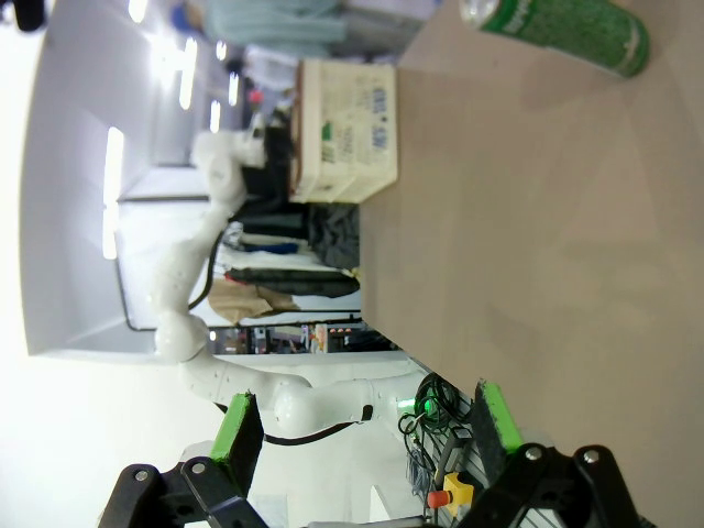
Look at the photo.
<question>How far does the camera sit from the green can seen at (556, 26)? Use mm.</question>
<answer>181</answer>
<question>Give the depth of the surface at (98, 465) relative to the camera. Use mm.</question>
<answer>1545</answer>
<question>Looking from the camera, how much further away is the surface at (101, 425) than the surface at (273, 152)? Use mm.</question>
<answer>631</answer>
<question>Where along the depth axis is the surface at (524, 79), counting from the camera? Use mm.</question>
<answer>361</answer>
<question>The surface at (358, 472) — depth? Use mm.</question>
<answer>2035</answer>
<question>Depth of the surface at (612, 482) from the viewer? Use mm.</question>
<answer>76</answer>
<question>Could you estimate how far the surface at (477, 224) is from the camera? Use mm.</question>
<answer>486</answer>
